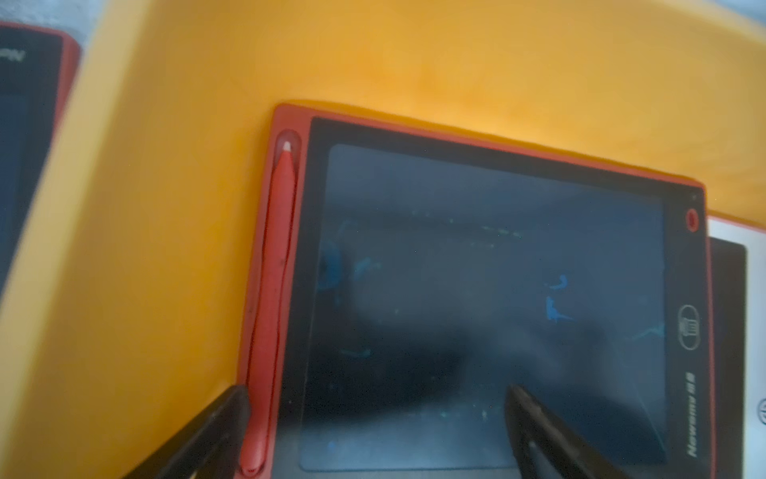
In the camera image, the red tablet at (x=461, y=266) is present on which side of the red stylus at (x=283, y=177): right or left?
right

Suppose the image is a map with north at the bottom. Is the red stylus at (x=283, y=177) north of the red tablet at (x=461, y=266)?
no

Reading the scene right to left like a line of text, which comes first, the red stylus at (x=283, y=177) or the red tablet at (x=461, y=266)?
the red tablet

